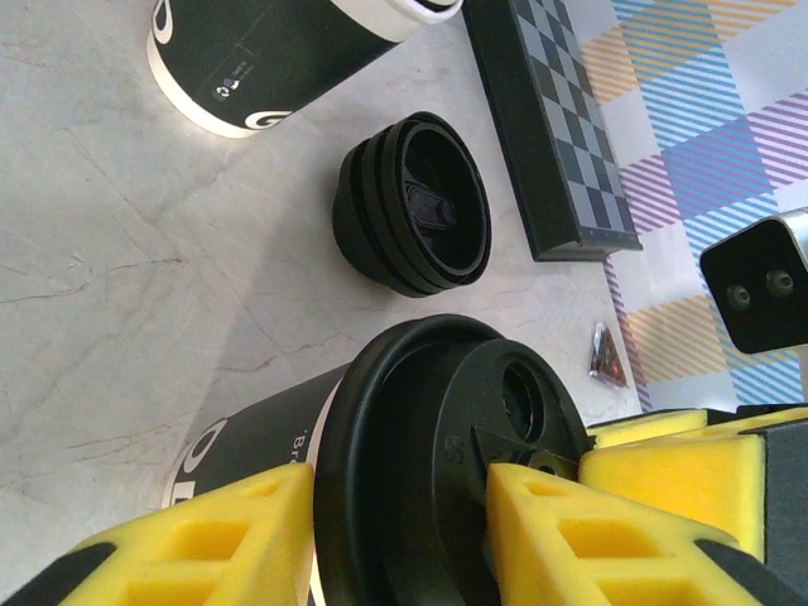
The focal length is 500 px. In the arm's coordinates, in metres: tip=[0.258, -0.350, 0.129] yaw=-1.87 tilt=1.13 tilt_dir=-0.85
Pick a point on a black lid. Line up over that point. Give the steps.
Black lid: pixel (442, 442)
Going straight down, the gripper lands at: (401, 492)
Error right in the picture ≈ 0.003 m
Error up in the picture ≈ 0.008 m
Picture right, in the arm's axes = (cos(yaw), sin(yaw)) = (cos(-1.87), sin(-1.87)) = (-0.295, -0.956)
Picture up, in the arm's axes = (-sin(yaw), cos(yaw)) = (0.956, -0.295)
Move = error right × picture right + error up × picture up = 0.003 × (-0.295, -0.956) + 0.008 × (0.956, -0.295) = (0.007, -0.005) m
New position = tip + move = (0.258, -0.350) + (0.007, -0.005) = (0.265, -0.355) m
Distance to move = √(0.007² + (-0.005)²) = 0.009 m
Lined up to begin with (within 0.02 m)? 0.009 < 0.02, so yes
